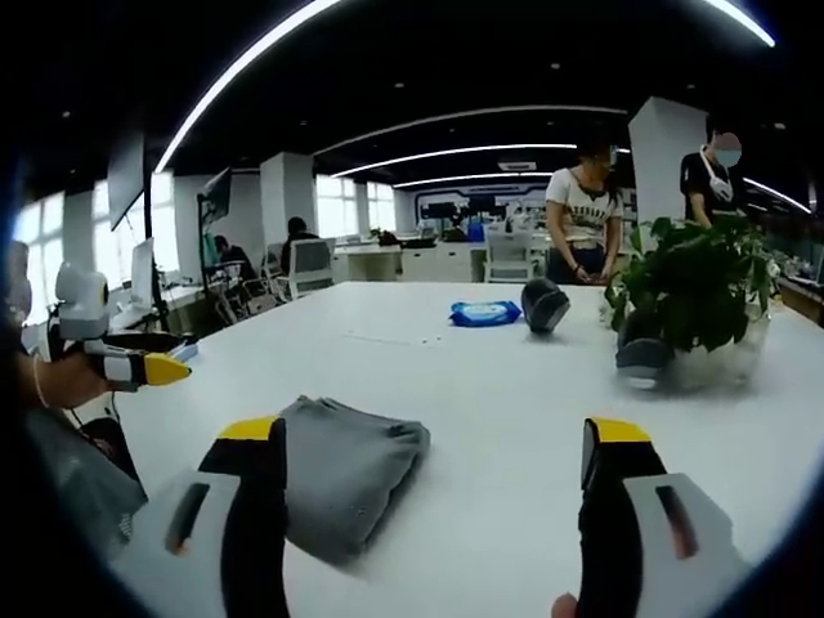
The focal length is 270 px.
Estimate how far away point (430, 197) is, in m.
5.876
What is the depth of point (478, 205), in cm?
555.8
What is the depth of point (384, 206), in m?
6.067
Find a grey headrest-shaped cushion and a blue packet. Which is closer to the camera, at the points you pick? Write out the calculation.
Grey headrest-shaped cushion: pixel (545, 303), depth ≈ 53.0 cm
Blue packet: pixel (502, 312), depth ≈ 66.5 cm
Compare the depths: 53.0 < 66.5
Closer: grey headrest-shaped cushion
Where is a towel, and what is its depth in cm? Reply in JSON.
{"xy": [350, 457], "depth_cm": 23.8}
